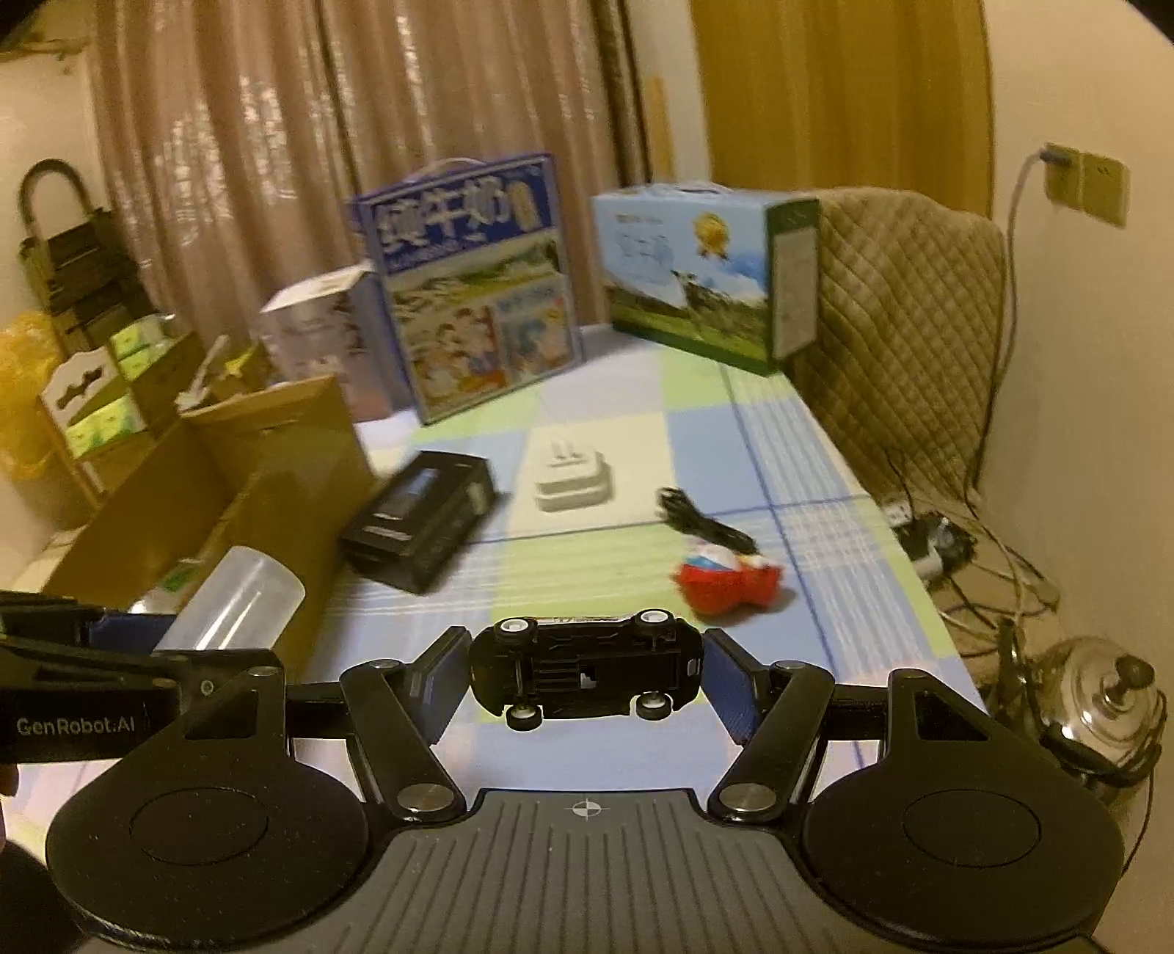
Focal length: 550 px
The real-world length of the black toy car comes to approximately 5.6 centimetres.
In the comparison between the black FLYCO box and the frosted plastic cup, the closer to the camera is the frosted plastic cup.
